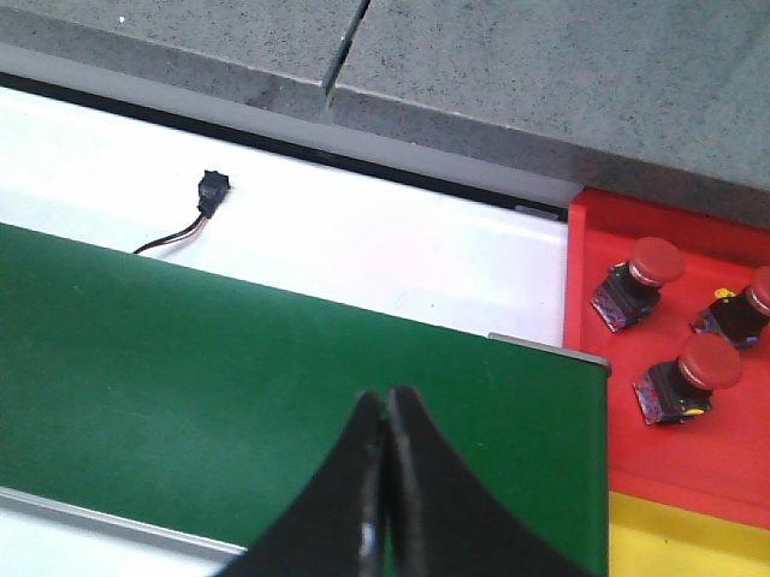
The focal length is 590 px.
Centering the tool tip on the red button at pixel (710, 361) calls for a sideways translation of 20 cm right.
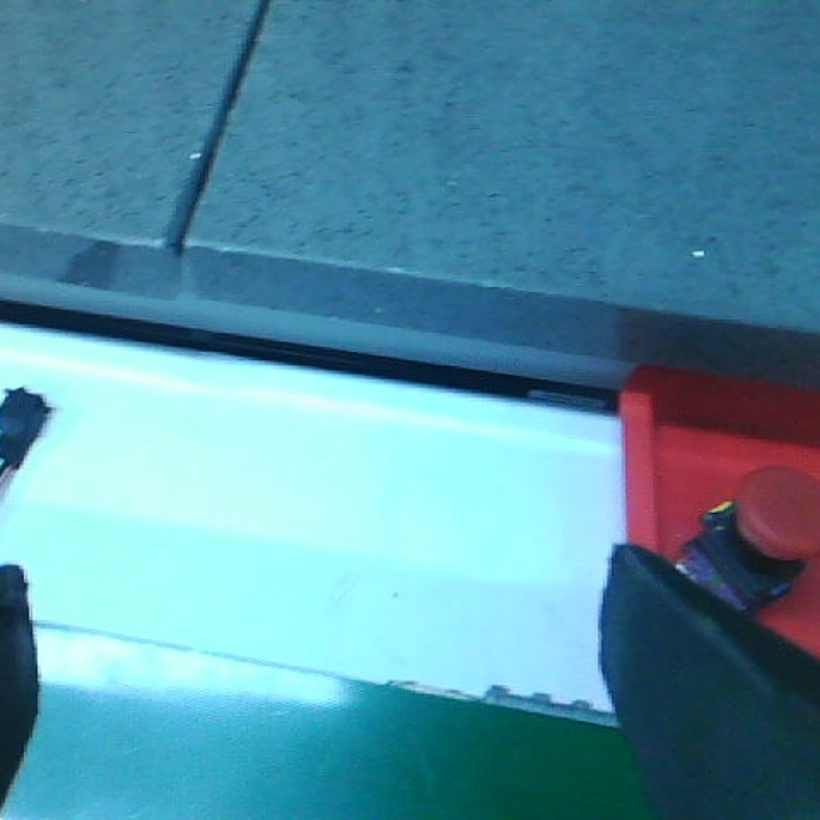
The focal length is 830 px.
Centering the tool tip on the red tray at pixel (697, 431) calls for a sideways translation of 19 cm right.
